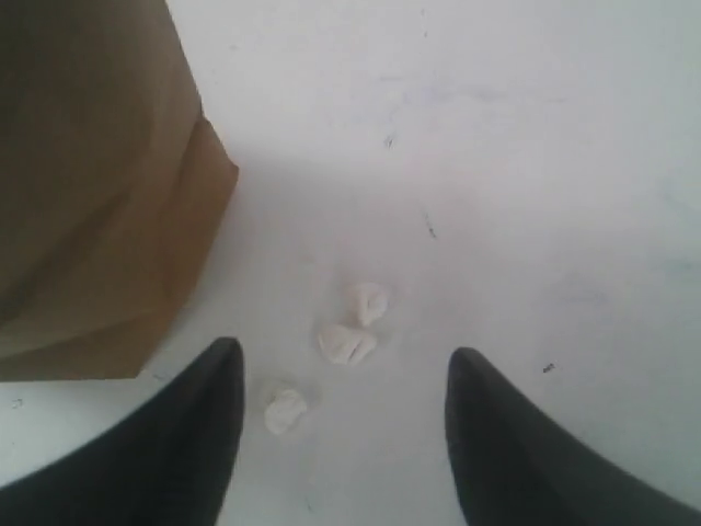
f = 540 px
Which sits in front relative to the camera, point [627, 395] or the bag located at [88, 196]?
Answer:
the bag located at [88, 196]
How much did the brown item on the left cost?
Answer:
The photo can't tell that.
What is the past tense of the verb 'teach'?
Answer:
Taught.
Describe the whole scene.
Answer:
A whitish surface with scattered dark marks and faint stains fills most of the view. Three small pale pieces lie near the middle, and a large brown paper-like object stands at the left. Two dark, blurry gripper fingers reach in from the bottom.
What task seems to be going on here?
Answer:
Probably picking up the small pale pieces.
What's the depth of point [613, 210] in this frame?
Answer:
34.8 centimetres
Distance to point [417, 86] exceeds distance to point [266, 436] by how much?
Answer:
9.7 centimetres
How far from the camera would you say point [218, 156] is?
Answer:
33.2 centimetres
